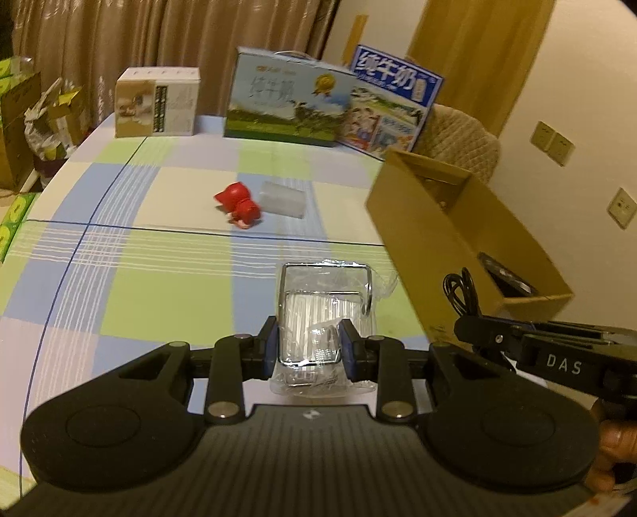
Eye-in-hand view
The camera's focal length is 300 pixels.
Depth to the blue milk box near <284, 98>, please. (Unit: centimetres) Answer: It's roughly 58.9 centimetres from the lens.
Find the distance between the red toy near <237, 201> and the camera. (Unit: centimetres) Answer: I'd estimate 41.7 centimetres.
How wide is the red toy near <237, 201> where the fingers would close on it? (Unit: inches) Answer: Best guess: 1.6 inches.
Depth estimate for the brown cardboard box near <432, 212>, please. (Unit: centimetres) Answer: About 36.0 centimetres.
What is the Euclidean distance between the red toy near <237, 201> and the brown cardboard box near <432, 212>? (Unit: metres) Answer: I'd say 0.269 metres.
